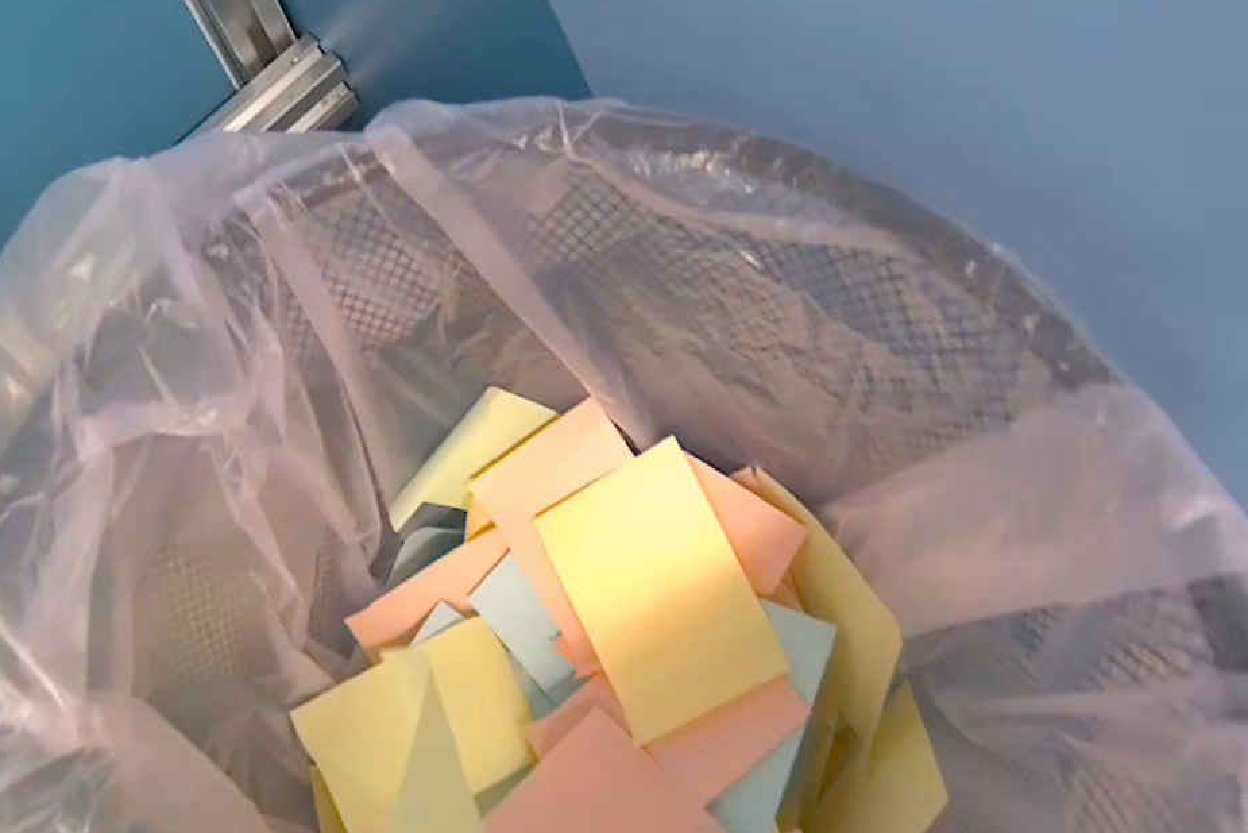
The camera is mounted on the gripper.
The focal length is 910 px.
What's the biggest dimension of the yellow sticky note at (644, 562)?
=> Around 6.6cm.
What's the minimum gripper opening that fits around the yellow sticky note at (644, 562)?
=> Around 4.5cm.
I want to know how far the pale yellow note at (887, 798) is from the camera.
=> Around 23.2cm.
